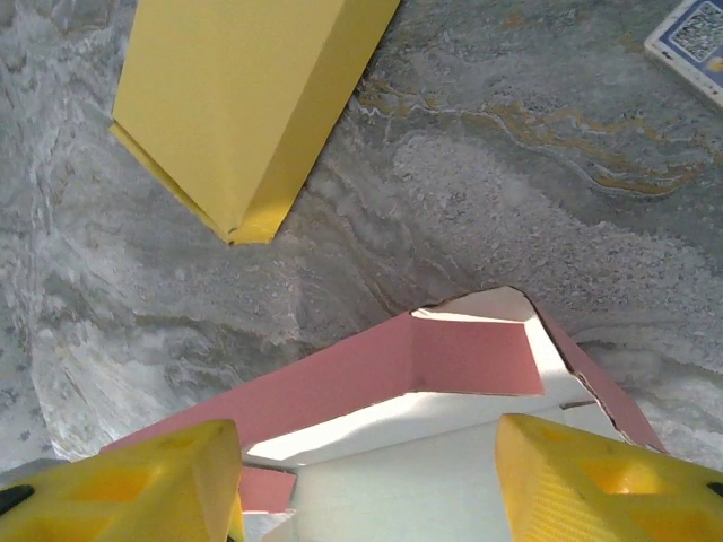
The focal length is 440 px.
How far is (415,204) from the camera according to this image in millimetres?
233

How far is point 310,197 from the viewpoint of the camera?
26.8cm

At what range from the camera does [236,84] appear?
9.16 inches

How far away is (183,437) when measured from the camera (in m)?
0.082

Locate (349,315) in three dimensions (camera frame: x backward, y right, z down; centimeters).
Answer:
(-27.1, -0.8, 2.7)

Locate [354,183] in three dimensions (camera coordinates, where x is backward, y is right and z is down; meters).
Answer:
(-0.249, -0.005, -0.050)

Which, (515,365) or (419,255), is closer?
(515,365)

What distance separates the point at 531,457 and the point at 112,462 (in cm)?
7.0

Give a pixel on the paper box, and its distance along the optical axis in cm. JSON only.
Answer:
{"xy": [429, 475], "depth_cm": 25.9}

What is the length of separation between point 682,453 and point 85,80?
47.2 cm

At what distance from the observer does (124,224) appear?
1.234ft

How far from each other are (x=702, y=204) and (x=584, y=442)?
14.4cm

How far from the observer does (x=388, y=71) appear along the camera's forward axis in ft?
0.737

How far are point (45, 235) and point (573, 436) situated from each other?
534mm

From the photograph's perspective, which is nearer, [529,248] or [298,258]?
[529,248]

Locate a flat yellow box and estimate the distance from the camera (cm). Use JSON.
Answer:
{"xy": [243, 102], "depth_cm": 23.3}

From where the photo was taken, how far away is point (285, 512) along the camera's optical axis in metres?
0.302

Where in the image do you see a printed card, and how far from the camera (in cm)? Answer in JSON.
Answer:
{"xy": [689, 34], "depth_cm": 14.8}

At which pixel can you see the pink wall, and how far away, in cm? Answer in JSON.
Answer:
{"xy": [452, 361], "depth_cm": 12.1}

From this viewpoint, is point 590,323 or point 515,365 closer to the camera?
point 515,365

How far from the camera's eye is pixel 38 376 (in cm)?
54.6
